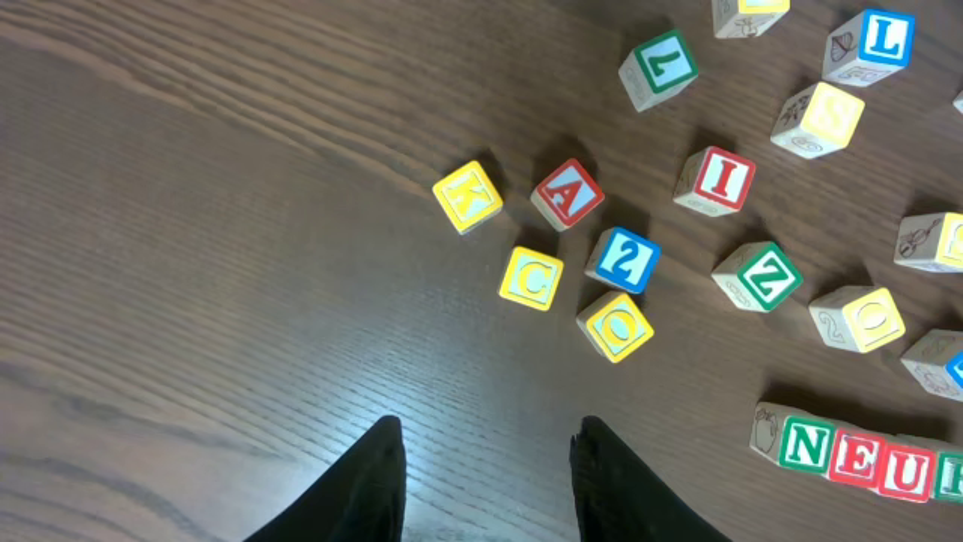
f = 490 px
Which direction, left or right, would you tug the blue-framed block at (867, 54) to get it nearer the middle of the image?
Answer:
left
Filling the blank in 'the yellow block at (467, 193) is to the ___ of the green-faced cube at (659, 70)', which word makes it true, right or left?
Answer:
left
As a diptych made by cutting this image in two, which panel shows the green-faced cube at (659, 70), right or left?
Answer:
right
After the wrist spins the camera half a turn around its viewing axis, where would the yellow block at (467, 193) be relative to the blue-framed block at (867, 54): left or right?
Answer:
right
